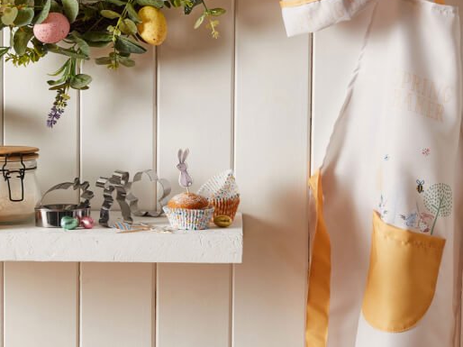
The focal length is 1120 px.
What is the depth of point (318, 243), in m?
1.616
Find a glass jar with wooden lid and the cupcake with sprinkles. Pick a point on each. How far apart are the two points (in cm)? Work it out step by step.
Glass jar with wooden lid: at (7, 181), depth ≈ 156.4 cm
Cupcake with sprinkles: at (188, 203), depth ≈ 153.9 cm
Difference across the image ≈ 25.5 cm
Depth difference = 156.4 - 153.9 = 2.5 cm
Total distance = √(difference across the image² + depth difference²) = √(25.5² + 2.5²) = 25.6 cm
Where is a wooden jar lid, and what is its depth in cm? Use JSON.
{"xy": [4, 153], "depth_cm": 155.1}
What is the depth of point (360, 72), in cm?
163.5
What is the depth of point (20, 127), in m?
1.675
